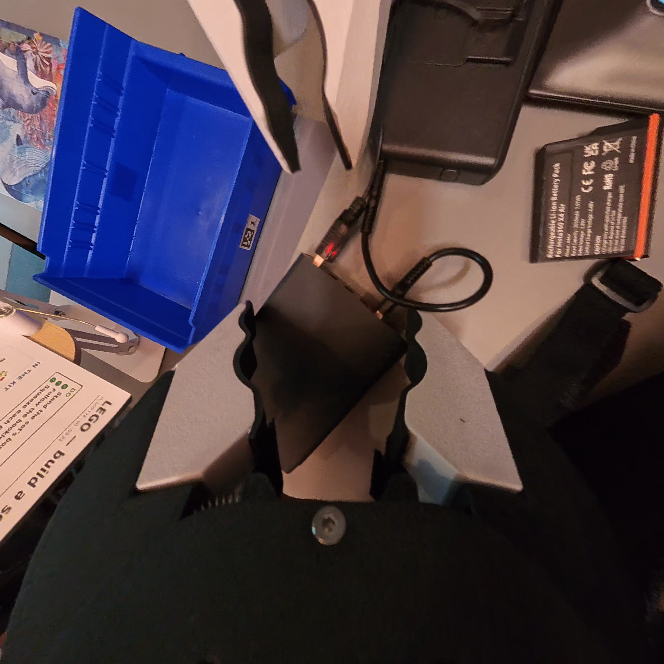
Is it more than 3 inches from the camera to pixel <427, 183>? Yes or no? yes
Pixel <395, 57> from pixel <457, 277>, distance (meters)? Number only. 0.099
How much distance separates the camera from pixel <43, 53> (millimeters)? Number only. 374
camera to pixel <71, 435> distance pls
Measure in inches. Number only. 8.5
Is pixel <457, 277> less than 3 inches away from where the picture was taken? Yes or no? no
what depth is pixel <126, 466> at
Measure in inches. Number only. 2.5
